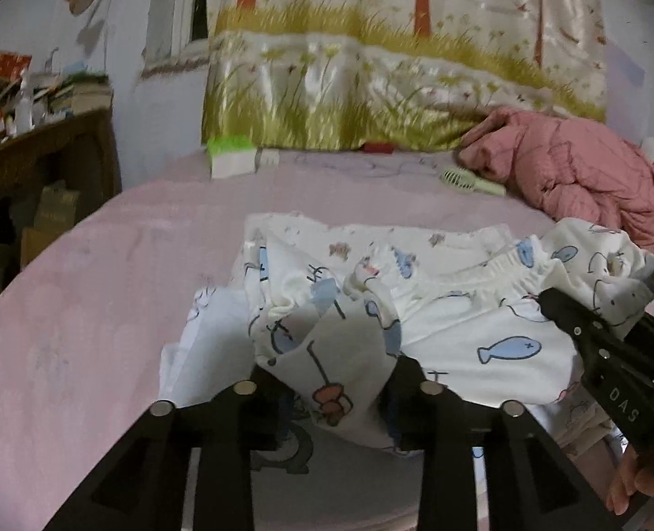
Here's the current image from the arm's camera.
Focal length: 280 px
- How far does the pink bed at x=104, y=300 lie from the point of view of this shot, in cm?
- 22.0 cm
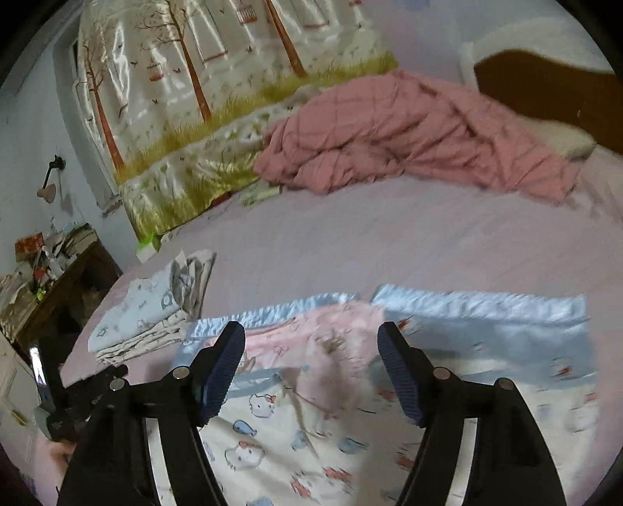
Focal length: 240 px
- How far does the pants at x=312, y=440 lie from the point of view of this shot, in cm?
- 17.3 cm
